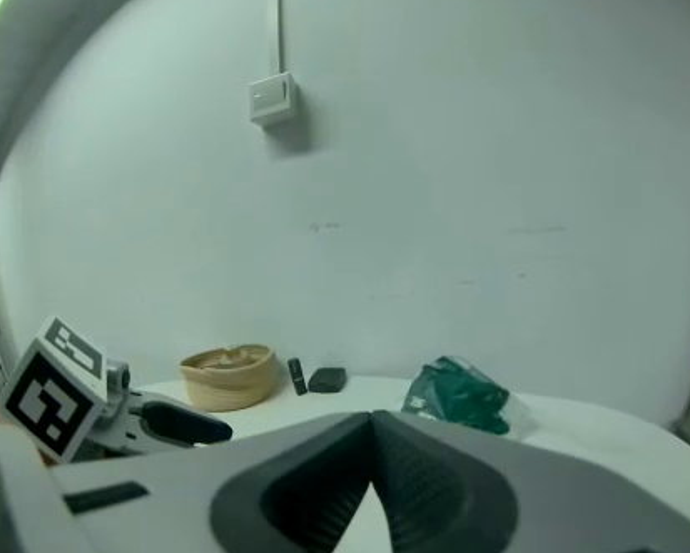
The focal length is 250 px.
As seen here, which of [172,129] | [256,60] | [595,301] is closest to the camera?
[595,301]

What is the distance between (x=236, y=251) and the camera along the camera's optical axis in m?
0.546

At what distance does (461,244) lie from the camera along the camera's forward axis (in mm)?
442

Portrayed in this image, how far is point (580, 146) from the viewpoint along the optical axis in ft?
1.158

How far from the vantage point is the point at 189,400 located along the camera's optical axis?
0.485 m

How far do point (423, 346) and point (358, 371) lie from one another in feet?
0.498

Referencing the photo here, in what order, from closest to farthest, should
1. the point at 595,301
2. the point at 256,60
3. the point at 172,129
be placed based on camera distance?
the point at 595,301, the point at 256,60, the point at 172,129

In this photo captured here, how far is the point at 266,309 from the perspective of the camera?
1.814ft

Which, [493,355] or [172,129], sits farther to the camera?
[172,129]

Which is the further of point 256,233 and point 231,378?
point 256,233

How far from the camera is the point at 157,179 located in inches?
22.45

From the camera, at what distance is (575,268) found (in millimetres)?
394

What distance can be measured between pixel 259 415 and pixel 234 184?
475mm

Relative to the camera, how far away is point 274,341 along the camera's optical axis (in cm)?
56.2

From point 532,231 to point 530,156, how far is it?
146 mm

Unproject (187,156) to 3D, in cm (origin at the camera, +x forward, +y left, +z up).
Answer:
(53.9, 38.5, 29.4)

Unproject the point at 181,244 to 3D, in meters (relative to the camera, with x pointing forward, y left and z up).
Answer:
(0.580, 0.412, 0.081)

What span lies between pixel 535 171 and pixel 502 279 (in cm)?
22.3

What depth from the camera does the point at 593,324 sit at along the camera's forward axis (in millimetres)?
397

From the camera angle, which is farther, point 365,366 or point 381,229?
point 365,366

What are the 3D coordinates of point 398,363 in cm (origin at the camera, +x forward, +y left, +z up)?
(50.5, -11.1, -18.3)

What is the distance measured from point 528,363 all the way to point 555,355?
0.066 meters

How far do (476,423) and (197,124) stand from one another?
80.4cm
